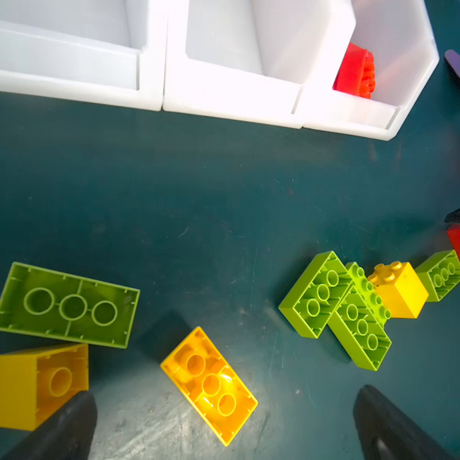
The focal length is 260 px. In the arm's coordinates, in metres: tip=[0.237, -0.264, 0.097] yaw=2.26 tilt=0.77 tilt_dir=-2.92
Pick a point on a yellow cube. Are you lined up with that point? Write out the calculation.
Yellow cube: pixel (399, 286)
Going straight down, the gripper lands at: (172, 365)
Offset right in the picture ≈ 0.202 m
Offset up in the picture ≈ 0.049 m
Picture right, in the arm's axes = (cos(yaw), sin(yaw)) = (cos(2.26), sin(2.26)) = (-0.636, 0.772)
Picture up, in the arm's axes = (-sin(yaw), cos(yaw)) = (-0.772, -0.636)
Move = offset right × picture right + offset up × picture up = 0.202 × (-0.636, 0.772) + 0.049 × (-0.772, -0.636) = (-0.166, 0.125) m
Goal = tip + move = (0.237, -0.264) + (-0.166, 0.125) = (0.071, -0.139) m
Length of the move = √((-0.166)² + 0.125²) = 0.208 m
Lined up (within 0.02 m)? 0.208 ≥ 0.02, so no
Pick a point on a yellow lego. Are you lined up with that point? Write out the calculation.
Yellow lego: pixel (39, 376)
Going straight down, the gripper lands at: (172, 365)
Offset right in the picture ≈ -0.066 m
Offset up in the picture ≈ 0.003 m
Picture right, in the arm's axes = (cos(yaw), sin(yaw)) = (cos(2.26), sin(2.26)) = (-0.636, 0.772)
Picture up, in the arm's axes = (-sin(yaw), cos(yaw)) = (-0.772, -0.636)
Move = offset right × picture right + offset up × picture up = -0.066 × (-0.636, 0.772) + 0.003 × (-0.772, -0.636) = (0.040, -0.053) m
Goal = tip + move = (0.237, -0.264) + (0.040, -0.053) = (0.277, -0.317) m
Length of the move = √(0.040² + (-0.053)²) = 0.066 m
Lined up (within 0.02 m)? 0.066 ≥ 0.02, so no
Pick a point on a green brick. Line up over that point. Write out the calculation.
Green brick: pixel (51, 304)
Going straight down, the gripper lands at: (172, 365)
Offset right in the picture ≈ -0.065 m
Offset up in the picture ≈ 0.034 m
Picture right, in the arm's axes = (cos(yaw), sin(yaw)) = (cos(2.26), sin(2.26)) = (-0.636, 0.772)
Picture up, in the arm's axes = (-sin(yaw), cos(yaw)) = (-0.772, -0.636)
Move = offset right × picture right + offset up × picture up = -0.065 × (-0.636, 0.772) + 0.034 × (-0.772, -0.636) = (0.015, -0.072) m
Goal = tip + move = (0.237, -0.264) + (0.015, -0.072) = (0.252, -0.336) m
Length of the move = √(0.015² + (-0.072)²) = 0.074 m
Lined up before the move (within 0.02 m)? 0.074 ≥ 0.02, so no
